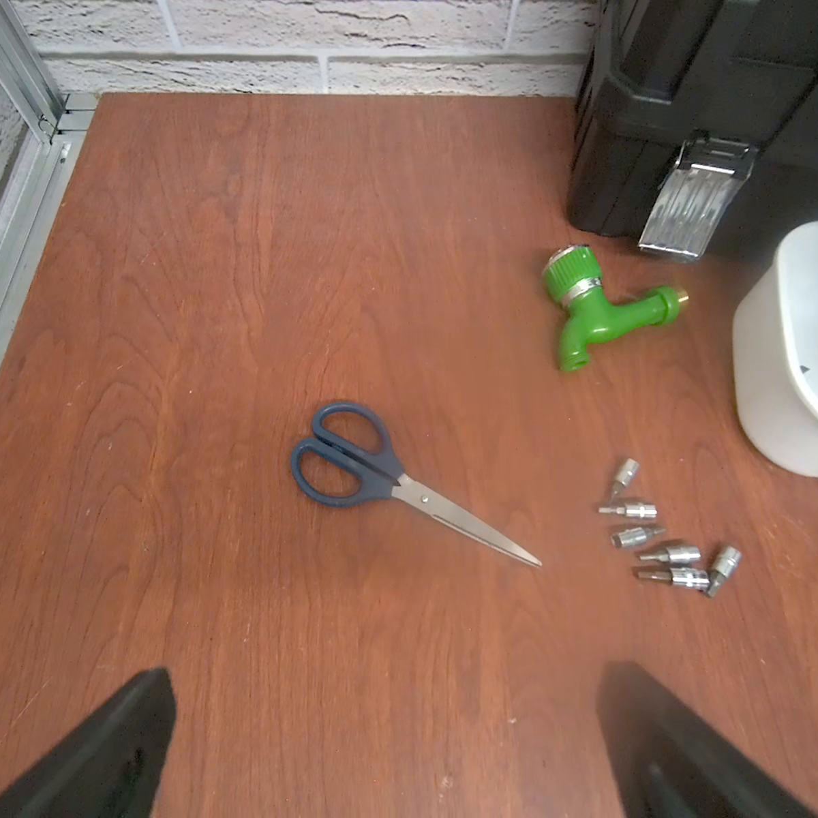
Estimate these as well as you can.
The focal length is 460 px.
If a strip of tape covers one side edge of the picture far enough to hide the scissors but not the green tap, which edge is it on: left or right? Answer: left
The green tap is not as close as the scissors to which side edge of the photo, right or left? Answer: left
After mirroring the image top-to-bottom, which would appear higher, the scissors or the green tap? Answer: the scissors
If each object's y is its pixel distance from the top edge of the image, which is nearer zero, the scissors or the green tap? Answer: the green tap
